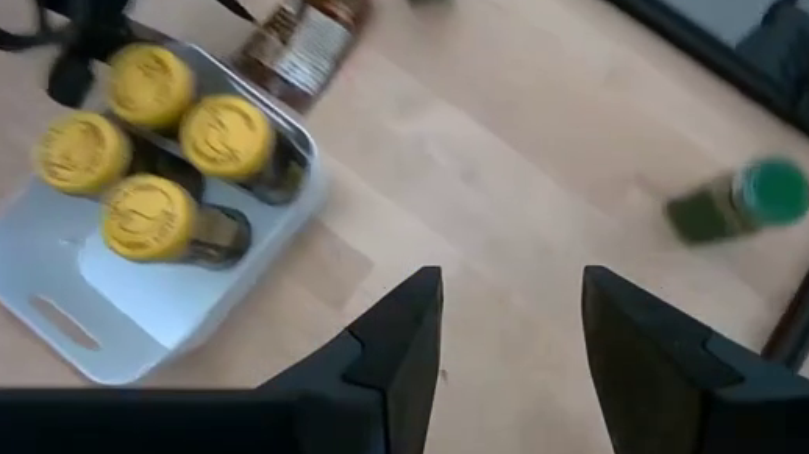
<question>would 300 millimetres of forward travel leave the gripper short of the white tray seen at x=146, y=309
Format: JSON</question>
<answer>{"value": false}</answer>
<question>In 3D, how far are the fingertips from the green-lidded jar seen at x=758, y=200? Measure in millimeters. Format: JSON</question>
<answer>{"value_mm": 259}</answer>
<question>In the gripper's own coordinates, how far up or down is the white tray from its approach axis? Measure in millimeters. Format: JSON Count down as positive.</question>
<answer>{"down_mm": 155}</answer>
